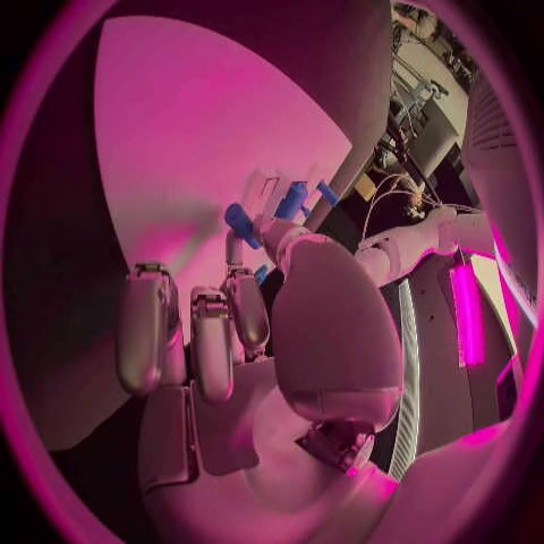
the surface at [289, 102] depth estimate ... 9.0 cm.
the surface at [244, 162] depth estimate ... 10.6 cm.
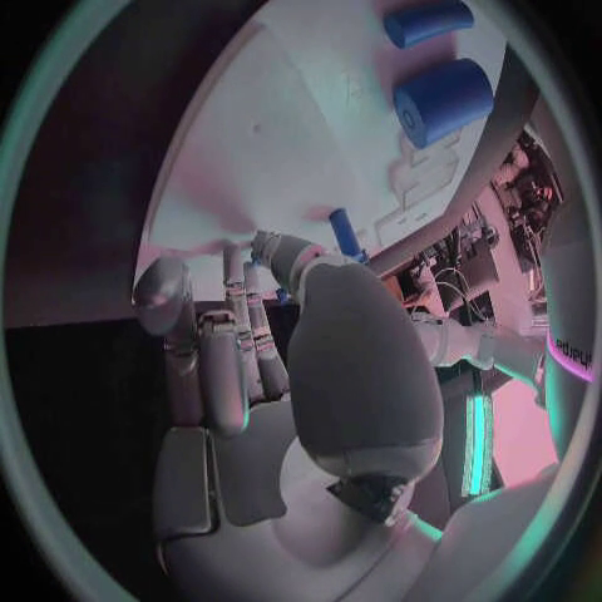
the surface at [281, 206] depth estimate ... 12.1 cm.
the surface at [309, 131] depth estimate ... 7.6 cm.
